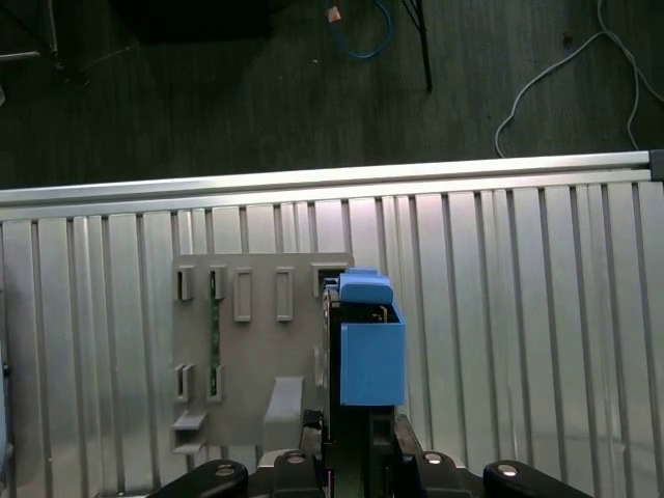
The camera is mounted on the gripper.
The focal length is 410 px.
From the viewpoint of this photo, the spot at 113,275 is eighteen inches away.
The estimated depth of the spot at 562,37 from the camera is fifty-four inches.
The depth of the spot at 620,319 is nineteen inches.
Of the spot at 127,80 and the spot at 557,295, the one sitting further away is the spot at 127,80.
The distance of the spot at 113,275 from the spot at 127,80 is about forty-two inches.
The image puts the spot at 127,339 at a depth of eighteen inches.
